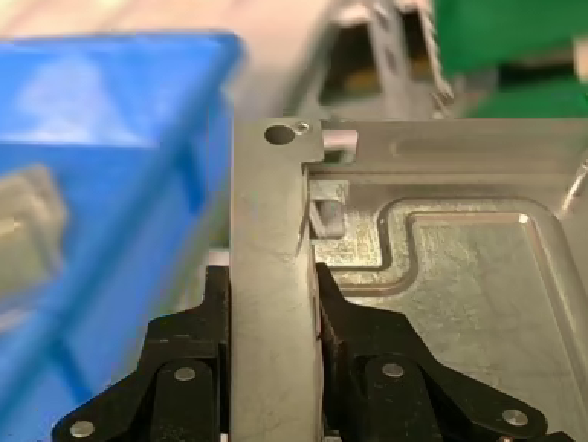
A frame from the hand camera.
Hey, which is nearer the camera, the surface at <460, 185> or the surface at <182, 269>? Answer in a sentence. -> Checking the surface at <460, 185> against the surface at <182, 269>, the one with less depth is the surface at <460, 185>.
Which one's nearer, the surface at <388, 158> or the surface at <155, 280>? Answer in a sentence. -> Of the surface at <388, 158> and the surface at <155, 280>, the shallower in depth is the surface at <388, 158>.
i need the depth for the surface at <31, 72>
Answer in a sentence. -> Looking through the camera, the surface at <31, 72> is about 40.8 centimeters away.
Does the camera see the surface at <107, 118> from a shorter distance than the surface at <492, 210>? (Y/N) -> N.
